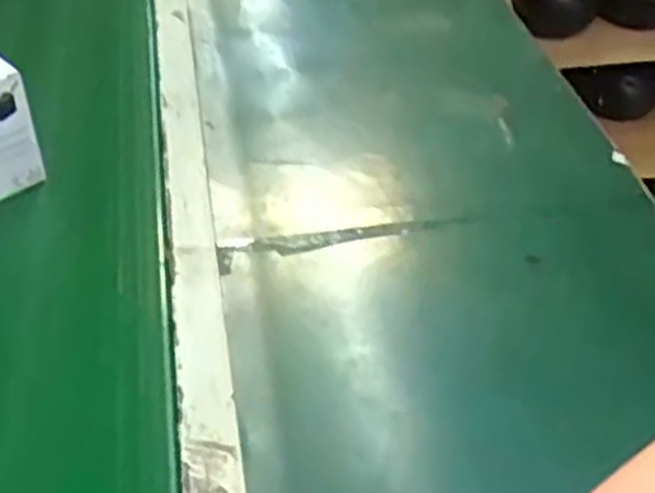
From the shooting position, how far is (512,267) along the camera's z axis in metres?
0.724

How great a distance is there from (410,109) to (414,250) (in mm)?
289

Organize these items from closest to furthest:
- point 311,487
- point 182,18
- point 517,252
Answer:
point 311,487 → point 517,252 → point 182,18

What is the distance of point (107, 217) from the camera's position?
2.469 ft

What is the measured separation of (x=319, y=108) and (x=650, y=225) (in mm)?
364

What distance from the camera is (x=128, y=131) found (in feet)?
2.795

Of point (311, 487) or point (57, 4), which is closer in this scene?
point (311, 487)

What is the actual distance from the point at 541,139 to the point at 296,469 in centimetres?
51.2

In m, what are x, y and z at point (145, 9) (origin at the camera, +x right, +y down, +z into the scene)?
(-0.214, -0.278, 1.018)

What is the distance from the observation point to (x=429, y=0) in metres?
1.019

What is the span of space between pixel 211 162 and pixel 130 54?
0.816ft

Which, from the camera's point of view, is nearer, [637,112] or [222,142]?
[222,142]

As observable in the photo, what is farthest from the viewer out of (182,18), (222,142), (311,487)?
(182,18)

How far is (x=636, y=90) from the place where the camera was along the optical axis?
1.311m

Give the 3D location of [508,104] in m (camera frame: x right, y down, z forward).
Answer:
(0.184, -0.144, 0.874)

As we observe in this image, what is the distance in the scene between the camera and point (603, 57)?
1.333 m

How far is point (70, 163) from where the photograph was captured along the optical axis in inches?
31.90

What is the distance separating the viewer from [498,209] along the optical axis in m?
0.768

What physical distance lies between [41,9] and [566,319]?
2.362ft

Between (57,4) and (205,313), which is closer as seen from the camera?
(205,313)

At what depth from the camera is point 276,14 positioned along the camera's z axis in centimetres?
103.7

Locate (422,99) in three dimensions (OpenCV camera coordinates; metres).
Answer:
(0.103, -0.160, 0.942)

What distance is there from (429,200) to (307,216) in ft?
0.360
